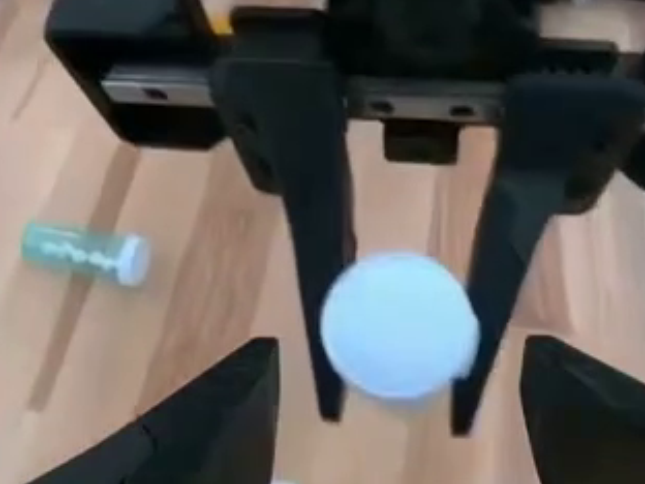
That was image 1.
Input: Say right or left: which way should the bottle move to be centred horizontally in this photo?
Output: right
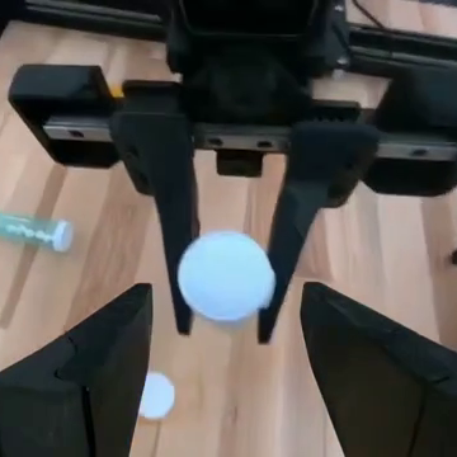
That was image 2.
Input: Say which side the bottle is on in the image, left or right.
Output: left
